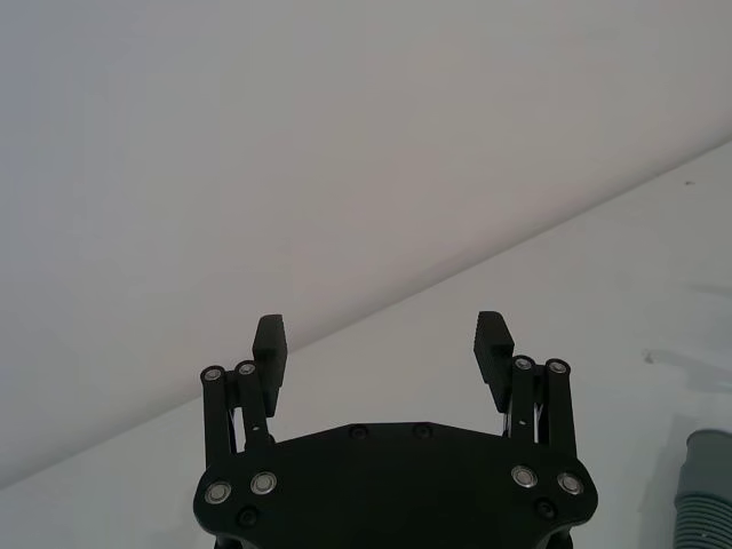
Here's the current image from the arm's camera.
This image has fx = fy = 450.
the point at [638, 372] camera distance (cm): 28.8
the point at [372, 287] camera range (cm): 42.2
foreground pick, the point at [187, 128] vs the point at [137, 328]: point at [187, 128]
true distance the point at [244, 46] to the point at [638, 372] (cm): 32.8
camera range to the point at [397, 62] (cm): 33.2
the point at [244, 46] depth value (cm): 28.4
